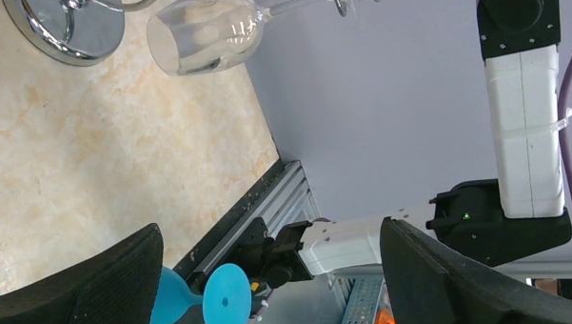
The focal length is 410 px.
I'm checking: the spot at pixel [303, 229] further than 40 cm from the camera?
yes
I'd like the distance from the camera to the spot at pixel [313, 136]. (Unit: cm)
90.0
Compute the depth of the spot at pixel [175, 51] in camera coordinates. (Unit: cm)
35.8
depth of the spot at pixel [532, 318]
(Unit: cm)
6.3
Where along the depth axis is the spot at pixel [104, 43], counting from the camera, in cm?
50.9
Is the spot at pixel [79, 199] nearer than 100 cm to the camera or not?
yes
